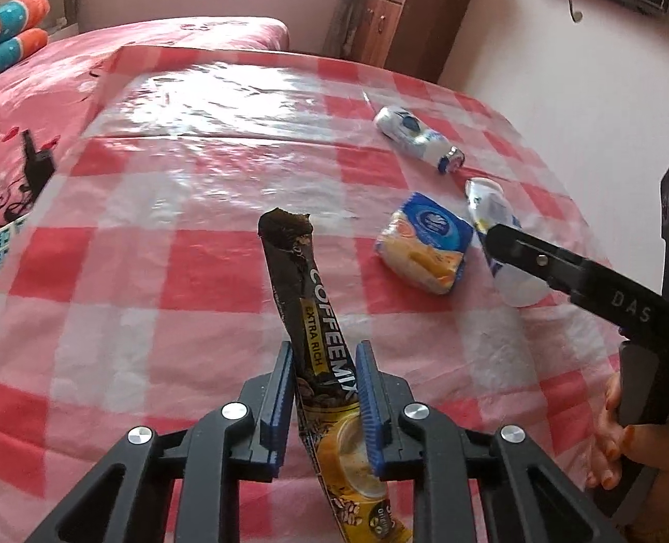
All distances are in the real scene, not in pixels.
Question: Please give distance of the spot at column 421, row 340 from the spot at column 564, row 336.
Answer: 136 mm

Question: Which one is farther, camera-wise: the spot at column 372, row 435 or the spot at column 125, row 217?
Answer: the spot at column 125, row 217

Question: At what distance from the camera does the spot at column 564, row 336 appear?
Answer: 198 mm

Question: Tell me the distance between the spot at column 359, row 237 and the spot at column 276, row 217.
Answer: 87 mm

